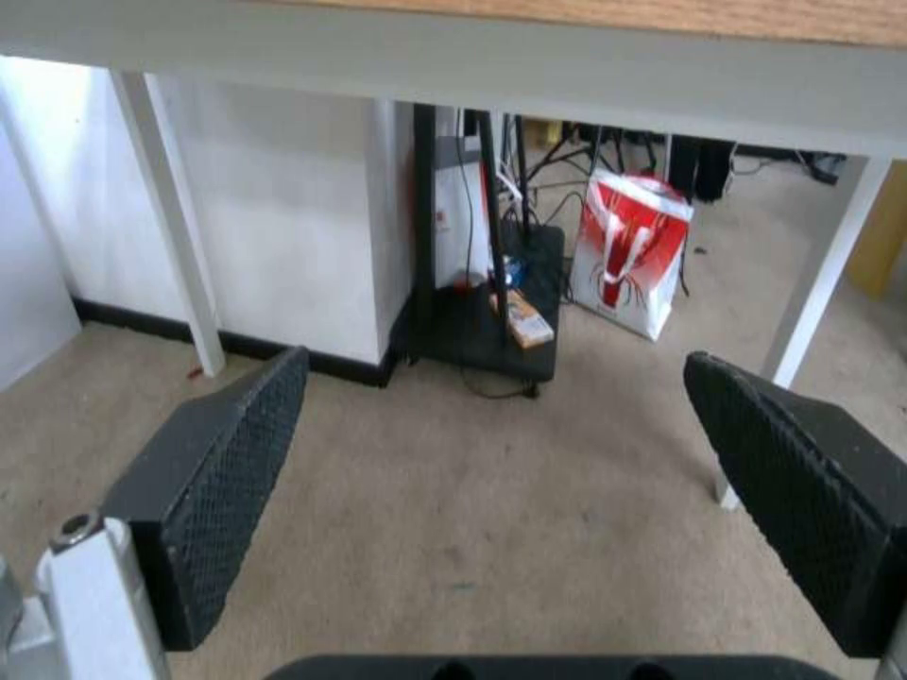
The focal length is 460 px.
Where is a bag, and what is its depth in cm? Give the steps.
Pixel: (634, 225)
Opposite edges: (578, 242), (679, 265)
Apparent size = √((679 - 578)² + (265 - 242)²) = 104 px
Real size ≈ 27.9 cm
Depth = focal length · real size / apparent size = 460 · 27.9 / 104 = 123.4 cm
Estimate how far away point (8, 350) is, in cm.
110.8
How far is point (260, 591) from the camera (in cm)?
78.9
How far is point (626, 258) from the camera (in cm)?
126.5
